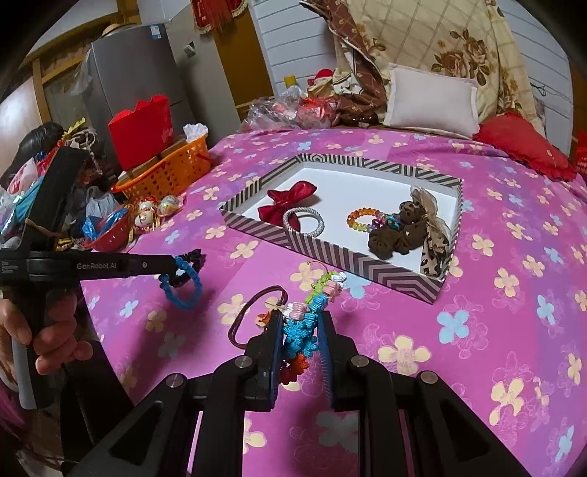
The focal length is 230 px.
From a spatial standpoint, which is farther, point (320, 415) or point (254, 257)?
point (254, 257)

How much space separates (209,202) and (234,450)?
495 millimetres

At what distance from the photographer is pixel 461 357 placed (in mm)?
147

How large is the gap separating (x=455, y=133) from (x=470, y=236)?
68.4 cm

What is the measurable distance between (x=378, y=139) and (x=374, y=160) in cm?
25.4

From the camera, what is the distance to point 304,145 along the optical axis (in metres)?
0.58

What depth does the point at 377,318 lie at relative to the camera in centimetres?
20.0

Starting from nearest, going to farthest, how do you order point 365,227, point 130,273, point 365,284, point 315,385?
point 130,273, point 315,385, point 365,284, point 365,227

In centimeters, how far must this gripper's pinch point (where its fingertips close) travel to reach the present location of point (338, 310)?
9.8

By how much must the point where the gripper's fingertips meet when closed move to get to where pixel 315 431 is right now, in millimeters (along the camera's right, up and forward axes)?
(14, -97, 11)

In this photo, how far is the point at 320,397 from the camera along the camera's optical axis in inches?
6.33

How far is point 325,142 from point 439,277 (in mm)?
515

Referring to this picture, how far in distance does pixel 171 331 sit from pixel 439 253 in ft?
1.05

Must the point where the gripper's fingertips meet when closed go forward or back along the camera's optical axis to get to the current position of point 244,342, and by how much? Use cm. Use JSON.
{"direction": "forward", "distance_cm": 8.3}

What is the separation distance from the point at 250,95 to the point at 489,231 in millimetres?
1505

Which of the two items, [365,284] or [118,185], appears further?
[118,185]

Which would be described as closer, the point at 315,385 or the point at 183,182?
the point at 315,385

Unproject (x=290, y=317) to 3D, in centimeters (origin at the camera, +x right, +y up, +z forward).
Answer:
(-0.2, -2.9, 11.3)

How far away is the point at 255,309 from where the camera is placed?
0.24 meters

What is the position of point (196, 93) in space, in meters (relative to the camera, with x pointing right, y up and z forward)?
(-0.780, 1.322, 1.292)

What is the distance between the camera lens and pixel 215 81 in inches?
45.94

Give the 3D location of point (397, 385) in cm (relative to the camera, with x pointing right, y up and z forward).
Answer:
(3.5, -4.3, 6.5)

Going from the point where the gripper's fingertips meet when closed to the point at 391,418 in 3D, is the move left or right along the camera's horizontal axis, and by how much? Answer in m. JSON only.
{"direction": "right", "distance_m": 0.025}

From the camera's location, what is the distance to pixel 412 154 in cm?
42.3

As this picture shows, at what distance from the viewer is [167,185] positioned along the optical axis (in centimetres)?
52.8

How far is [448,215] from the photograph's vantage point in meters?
0.27

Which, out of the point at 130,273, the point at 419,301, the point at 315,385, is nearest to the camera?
the point at 130,273
